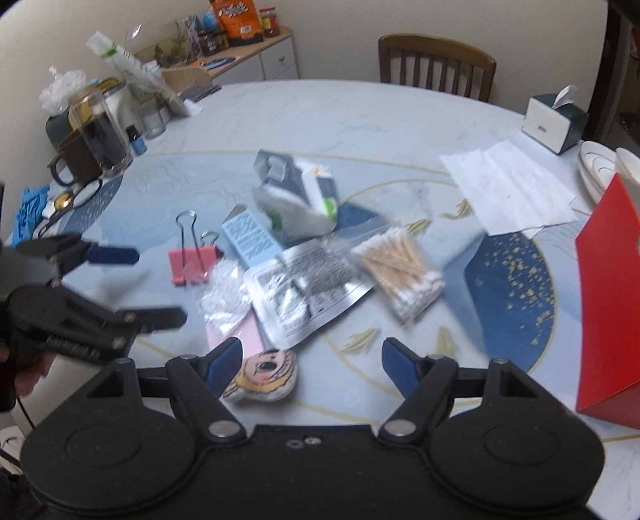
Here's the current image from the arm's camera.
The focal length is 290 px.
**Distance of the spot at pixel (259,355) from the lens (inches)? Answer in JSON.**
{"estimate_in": 8.0}

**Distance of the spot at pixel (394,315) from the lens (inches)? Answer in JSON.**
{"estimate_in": 9.1}

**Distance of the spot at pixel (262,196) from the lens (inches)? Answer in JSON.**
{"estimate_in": 9.3}

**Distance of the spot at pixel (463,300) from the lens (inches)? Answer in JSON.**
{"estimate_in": 9.1}

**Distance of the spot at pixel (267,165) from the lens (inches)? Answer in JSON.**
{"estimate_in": 10.0}

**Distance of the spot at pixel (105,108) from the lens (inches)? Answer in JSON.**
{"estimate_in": 14.1}

